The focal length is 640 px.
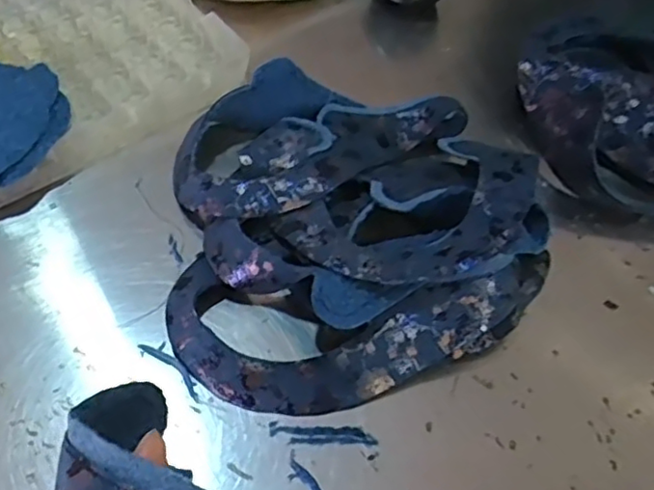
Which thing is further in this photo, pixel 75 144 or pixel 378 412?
pixel 75 144

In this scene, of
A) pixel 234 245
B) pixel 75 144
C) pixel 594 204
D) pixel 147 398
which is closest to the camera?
pixel 147 398

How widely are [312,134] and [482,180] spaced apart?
0.462 ft

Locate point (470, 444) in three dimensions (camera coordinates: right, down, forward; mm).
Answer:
(93, 133, 445)

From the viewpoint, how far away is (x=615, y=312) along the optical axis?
531 millimetres

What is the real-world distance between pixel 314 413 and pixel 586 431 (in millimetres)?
186

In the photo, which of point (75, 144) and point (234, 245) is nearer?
point (234, 245)

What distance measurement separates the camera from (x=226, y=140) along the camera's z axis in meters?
0.573

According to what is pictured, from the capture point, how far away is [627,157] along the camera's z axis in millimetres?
615

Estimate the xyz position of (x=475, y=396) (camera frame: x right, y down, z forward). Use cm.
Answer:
(10.0, 10.6, 46.5)

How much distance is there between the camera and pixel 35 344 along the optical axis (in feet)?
1.419

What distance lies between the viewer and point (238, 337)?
0.458m

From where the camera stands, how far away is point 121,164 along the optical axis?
53.8cm

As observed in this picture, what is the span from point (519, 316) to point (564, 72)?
0.260 meters

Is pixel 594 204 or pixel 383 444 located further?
pixel 594 204

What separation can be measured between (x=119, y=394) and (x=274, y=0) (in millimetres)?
528

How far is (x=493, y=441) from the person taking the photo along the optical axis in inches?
17.69

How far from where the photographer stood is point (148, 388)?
272 mm

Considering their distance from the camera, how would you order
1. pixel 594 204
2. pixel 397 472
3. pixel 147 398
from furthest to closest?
pixel 594 204 → pixel 397 472 → pixel 147 398

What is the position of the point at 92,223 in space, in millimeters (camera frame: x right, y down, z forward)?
(-194, -18, 503)

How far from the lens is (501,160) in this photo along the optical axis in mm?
525

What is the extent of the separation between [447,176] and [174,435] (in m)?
0.289

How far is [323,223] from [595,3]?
1.839 ft
